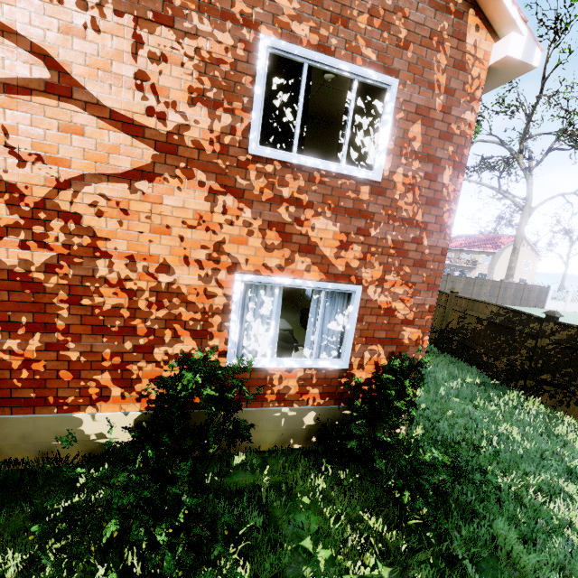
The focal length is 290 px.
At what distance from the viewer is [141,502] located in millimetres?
3346

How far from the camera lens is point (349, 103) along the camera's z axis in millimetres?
4086

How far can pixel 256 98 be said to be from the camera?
146 inches

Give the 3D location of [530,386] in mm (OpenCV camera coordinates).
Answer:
(6462, 2621, 7730)

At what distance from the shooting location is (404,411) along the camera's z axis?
181 inches

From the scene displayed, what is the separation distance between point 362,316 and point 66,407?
441 cm

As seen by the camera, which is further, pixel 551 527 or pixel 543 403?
pixel 543 403

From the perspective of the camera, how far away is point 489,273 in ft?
159

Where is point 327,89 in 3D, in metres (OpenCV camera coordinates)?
(0.79, -4.11, 5.96)

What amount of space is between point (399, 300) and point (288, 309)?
6945 mm

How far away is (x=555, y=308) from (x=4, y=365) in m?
43.1

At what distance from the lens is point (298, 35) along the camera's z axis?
12.2 feet

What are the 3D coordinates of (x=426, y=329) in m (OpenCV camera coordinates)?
(2.44, 0.71, 5.13)

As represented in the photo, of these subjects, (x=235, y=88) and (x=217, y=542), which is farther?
(x=235, y=88)

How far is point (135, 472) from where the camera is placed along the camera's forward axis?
2.84 metres

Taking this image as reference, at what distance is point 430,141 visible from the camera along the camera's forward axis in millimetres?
4461

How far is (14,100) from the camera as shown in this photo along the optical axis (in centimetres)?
312

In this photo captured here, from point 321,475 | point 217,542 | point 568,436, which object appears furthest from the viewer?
point 568,436

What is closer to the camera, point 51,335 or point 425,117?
point 51,335

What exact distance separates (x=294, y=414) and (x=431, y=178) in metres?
4.39

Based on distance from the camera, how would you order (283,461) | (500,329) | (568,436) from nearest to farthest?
(283,461), (568,436), (500,329)

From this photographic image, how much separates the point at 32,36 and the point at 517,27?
6.21 m

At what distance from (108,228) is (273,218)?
2.08 meters
